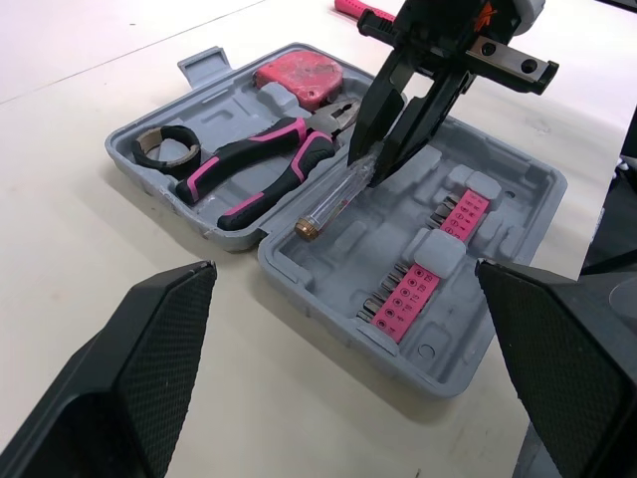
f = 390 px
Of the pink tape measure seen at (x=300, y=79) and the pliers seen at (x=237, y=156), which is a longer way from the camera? The pink tape measure.
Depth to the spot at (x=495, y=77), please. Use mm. Around 181 mm.
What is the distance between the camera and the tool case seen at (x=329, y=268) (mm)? Around 208 mm.
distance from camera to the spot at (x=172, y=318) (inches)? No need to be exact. Around 3 in.
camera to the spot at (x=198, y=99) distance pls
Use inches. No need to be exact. Around 11 in.
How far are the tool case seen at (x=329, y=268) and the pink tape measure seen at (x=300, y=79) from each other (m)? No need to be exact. Around 0.17 m.
